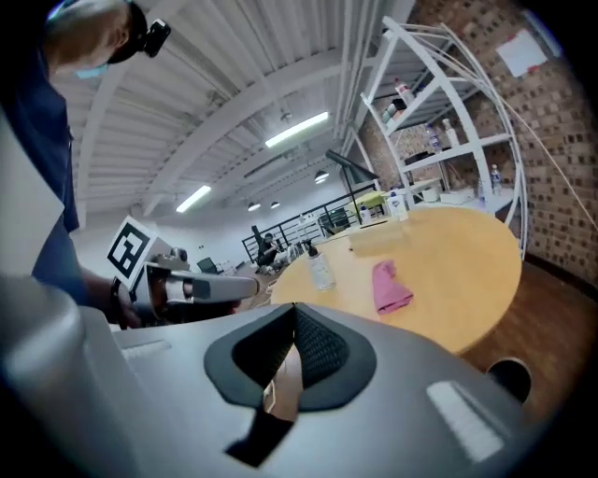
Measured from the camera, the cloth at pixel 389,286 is 0.3 metres away.
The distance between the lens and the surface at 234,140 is 2.4 metres.
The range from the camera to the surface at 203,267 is 3.6 metres.
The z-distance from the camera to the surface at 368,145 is 2.7 metres.
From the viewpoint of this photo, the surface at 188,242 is 3.6 metres away.
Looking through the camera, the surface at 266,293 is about 2.2 metres away.
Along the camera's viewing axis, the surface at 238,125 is 2.0 metres out.
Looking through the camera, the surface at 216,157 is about 2.6 metres away.
